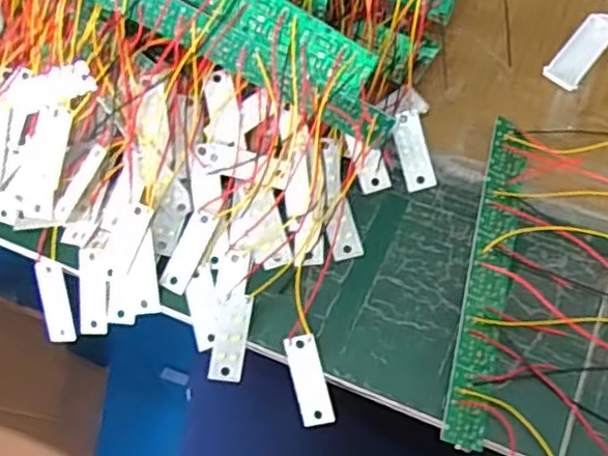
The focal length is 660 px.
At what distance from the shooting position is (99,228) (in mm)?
375

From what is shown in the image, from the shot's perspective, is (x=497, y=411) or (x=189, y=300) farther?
(x=189, y=300)

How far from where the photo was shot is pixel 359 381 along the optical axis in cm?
33.2

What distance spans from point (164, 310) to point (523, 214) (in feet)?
0.663

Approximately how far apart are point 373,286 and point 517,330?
0.077 meters

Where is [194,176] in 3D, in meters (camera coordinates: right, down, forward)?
(-0.060, -0.029, 0.371)

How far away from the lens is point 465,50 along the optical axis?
0.392 m

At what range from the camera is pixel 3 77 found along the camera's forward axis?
15.67 inches

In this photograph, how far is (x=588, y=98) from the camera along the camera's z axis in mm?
371

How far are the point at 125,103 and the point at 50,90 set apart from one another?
0.176 ft

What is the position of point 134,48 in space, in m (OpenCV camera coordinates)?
(-0.087, -0.093, 0.348)

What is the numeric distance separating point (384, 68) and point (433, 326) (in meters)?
0.142

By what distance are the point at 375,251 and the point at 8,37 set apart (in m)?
0.241

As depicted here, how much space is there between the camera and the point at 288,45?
331 millimetres

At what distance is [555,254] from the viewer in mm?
341

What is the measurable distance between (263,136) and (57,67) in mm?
119

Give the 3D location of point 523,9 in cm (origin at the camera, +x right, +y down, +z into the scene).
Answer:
(13.7, -13.6, 39.8)

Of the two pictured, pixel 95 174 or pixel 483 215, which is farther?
pixel 95 174

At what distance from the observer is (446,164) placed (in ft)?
1.212

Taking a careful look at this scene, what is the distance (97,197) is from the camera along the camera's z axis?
0.380 metres
